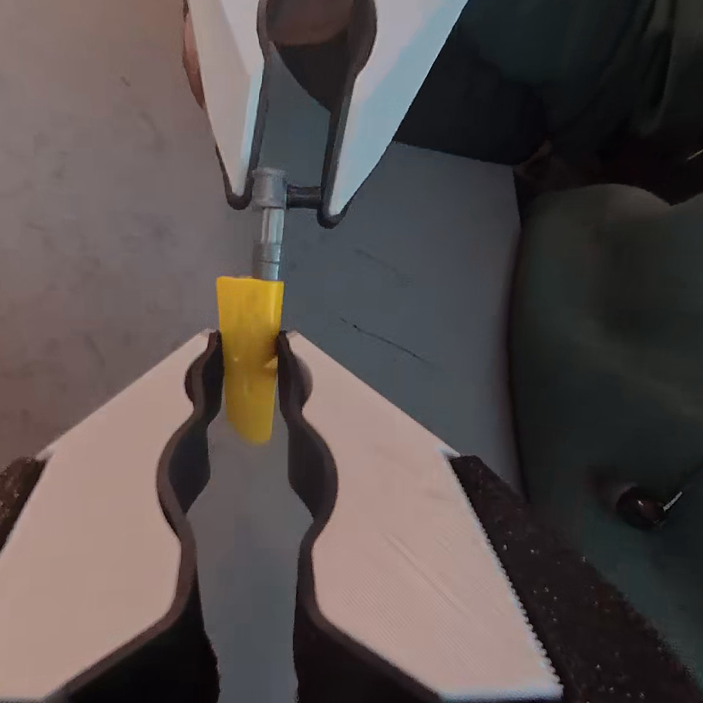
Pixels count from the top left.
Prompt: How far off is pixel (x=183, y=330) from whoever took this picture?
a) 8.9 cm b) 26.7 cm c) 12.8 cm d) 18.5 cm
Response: d

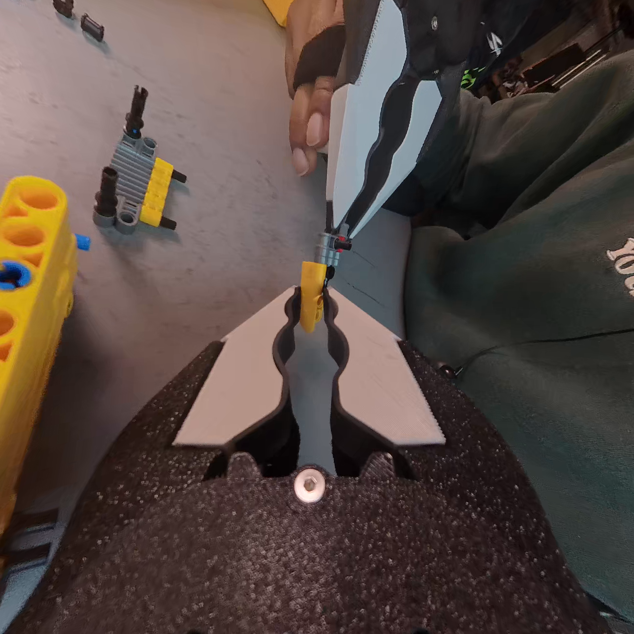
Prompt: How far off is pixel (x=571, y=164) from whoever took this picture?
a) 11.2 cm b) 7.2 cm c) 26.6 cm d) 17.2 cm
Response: c

